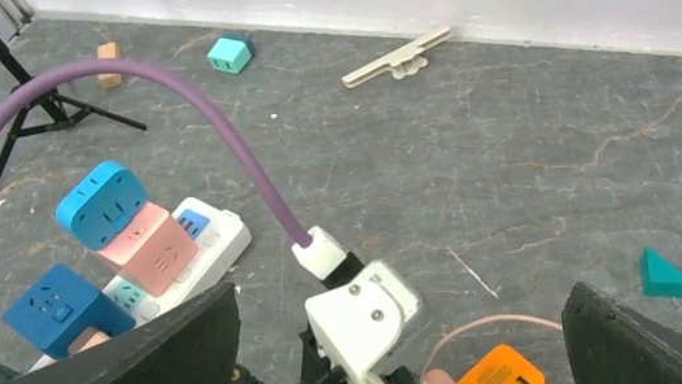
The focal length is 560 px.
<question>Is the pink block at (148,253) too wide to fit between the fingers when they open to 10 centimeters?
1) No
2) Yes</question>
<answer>1) No</answer>
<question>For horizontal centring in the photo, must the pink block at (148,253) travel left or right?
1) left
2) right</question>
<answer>2) right</answer>
